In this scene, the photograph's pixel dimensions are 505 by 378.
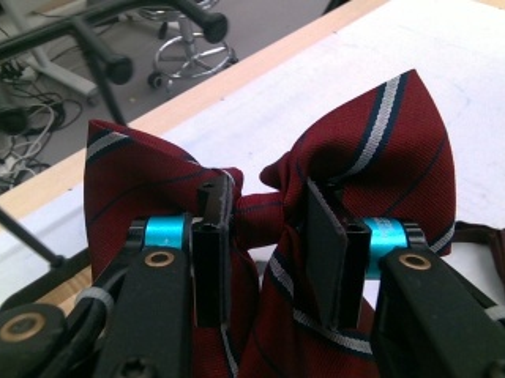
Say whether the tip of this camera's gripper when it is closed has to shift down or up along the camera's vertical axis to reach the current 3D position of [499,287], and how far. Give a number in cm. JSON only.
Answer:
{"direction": "down", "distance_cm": 6.5}

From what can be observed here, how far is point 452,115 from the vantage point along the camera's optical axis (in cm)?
37.2

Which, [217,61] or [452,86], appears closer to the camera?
[452,86]

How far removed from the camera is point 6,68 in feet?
5.319

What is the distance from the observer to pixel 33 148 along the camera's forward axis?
1.314 meters

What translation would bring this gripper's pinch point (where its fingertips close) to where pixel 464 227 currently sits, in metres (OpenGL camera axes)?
(0.163, -0.023, -0.164)

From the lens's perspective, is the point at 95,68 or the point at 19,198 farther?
the point at 19,198

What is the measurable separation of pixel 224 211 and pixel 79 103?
164.6 cm

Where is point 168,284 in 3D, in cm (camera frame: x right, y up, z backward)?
(-1.5, -1.7, -6.1)

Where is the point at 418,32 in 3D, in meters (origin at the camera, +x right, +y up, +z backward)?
(0.223, 0.211, -0.471)

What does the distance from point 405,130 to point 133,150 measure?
0.068 meters

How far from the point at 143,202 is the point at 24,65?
6.488 ft

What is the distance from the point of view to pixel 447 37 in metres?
0.459

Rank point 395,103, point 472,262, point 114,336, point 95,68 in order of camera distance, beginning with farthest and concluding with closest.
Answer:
point 472,262 → point 95,68 → point 395,103 → point 114,336

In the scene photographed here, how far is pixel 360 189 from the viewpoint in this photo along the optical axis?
0.092 meters

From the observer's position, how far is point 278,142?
36.2 centimetres

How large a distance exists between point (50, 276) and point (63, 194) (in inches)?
4.15

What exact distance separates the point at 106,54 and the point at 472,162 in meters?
0.332

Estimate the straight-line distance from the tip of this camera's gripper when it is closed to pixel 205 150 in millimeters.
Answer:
259

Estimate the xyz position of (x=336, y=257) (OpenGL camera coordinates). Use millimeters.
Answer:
(18, -15, -74)

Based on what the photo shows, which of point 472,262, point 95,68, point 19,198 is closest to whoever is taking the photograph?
point 95,68

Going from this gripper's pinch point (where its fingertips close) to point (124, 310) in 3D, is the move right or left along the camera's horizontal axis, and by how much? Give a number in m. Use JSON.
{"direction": "left", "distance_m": 0.024}

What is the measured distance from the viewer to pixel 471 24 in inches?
18.67

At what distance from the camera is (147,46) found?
5.624ft

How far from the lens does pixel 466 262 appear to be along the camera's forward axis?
273 mm

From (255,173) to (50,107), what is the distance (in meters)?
1.459

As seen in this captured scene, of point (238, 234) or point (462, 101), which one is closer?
point (238, 234)
